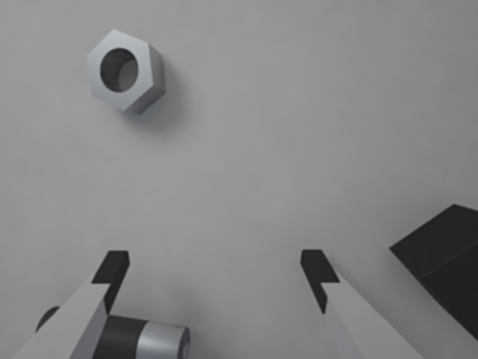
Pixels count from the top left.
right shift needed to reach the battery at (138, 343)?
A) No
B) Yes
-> A
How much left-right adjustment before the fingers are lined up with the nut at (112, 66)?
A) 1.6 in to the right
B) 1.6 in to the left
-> B
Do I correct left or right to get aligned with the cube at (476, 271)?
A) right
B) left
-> A
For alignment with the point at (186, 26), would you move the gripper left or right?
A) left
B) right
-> A
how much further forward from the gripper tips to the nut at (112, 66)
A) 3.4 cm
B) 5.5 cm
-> A
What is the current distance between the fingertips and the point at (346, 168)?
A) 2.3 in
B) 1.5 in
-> A
